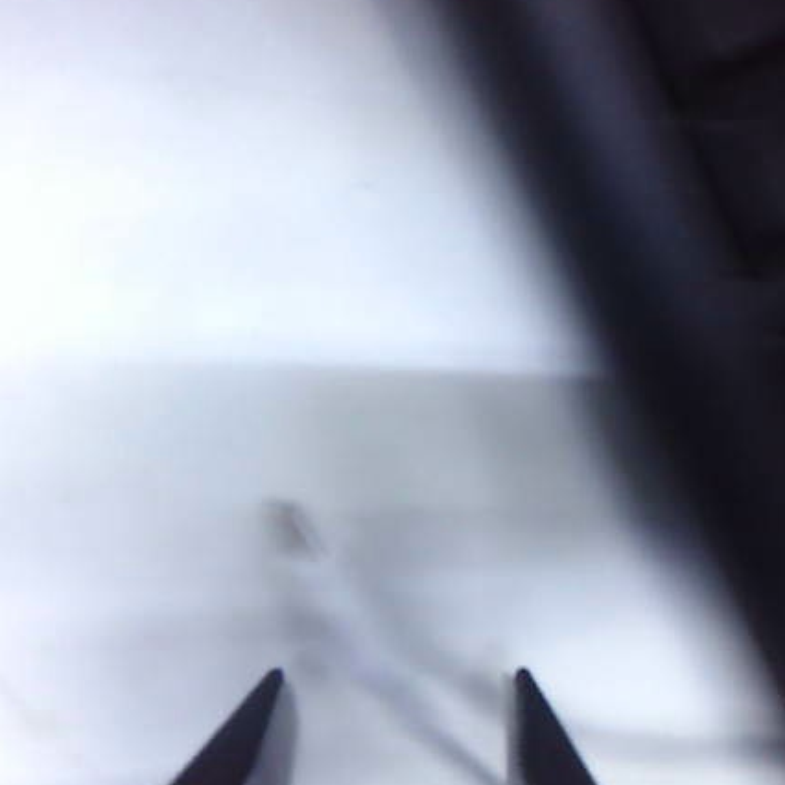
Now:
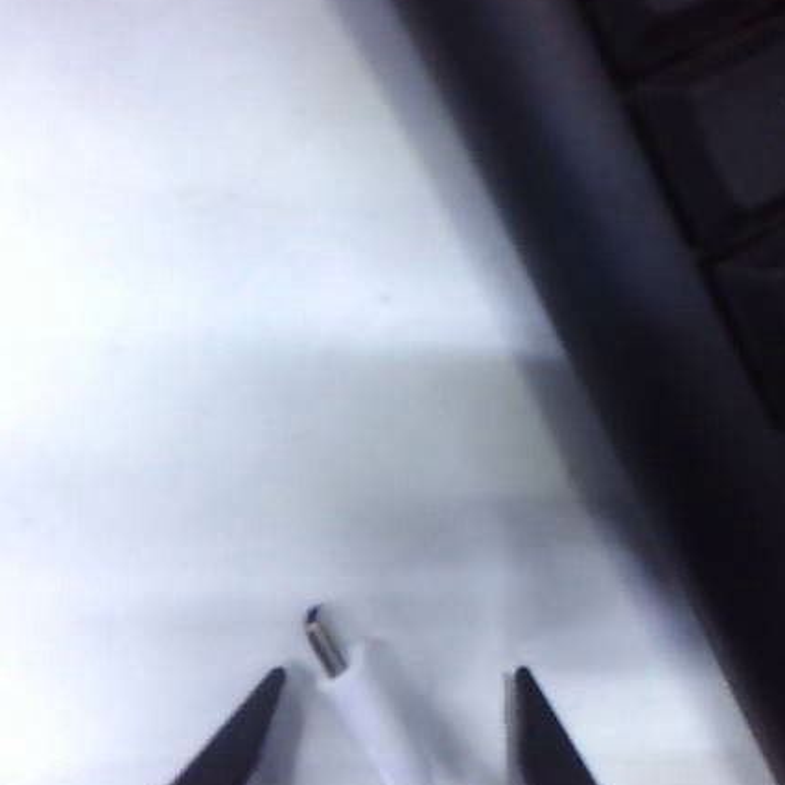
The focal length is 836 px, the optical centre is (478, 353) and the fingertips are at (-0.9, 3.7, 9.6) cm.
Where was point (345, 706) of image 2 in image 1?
[322, 587]
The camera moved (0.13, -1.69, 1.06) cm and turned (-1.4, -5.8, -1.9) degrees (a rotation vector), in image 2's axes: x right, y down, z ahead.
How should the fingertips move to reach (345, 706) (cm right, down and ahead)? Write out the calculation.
Same point in image 1: (322, 587)
Lens distortion: small
With the camera's turn undone = (322, 587) rotated by (1.4, 5.8, 1.9) degrees = (402, 558)
Parallax in y = 558 − 706 = -148 px
Pixels from centre = 558 − 353 = 205 px
Depth = (focal length × move down − pixels from centre × move ahead) / parallax = (836 × (-1.69) − 205 × 1.06) / (-148) = (-1412.84 − 217.3) / (-148) = -1630.14 / (-148) = 11.0 cm
Right of the camera = (x − centre x) × depth / focal length = (345 − 478) × 11.0 / 836 = -1.8 cm
Down from the camera = (y − centre y) × depth / focal length = (706 − 353) × 11.0 / 836 = 4.6 cm
From the fingertips = (right, down, depth) − fingertips = (-1.8, 4.6, 11.0) − (-0.9, 3.7, 9.6) = (-0.9, 0.9, 1.4) cm
Is that point where the fingertips would close? maybe
